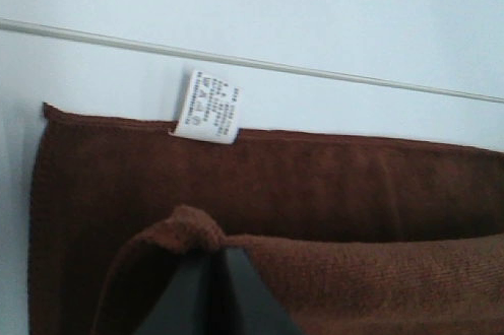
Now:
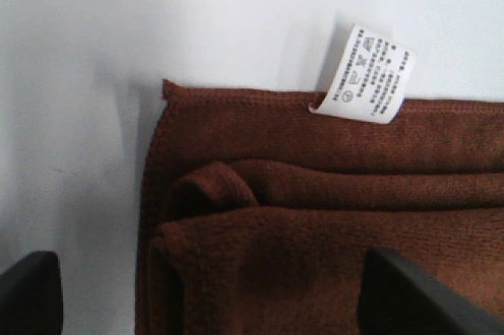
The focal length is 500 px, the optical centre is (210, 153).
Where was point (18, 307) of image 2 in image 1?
on the gripper
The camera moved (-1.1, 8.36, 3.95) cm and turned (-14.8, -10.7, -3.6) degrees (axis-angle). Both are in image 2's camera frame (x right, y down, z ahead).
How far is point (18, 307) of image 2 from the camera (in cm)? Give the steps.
Same point in image 1: it moves with the camera, so can't triangulate
Depth ≈ 9.5 cm
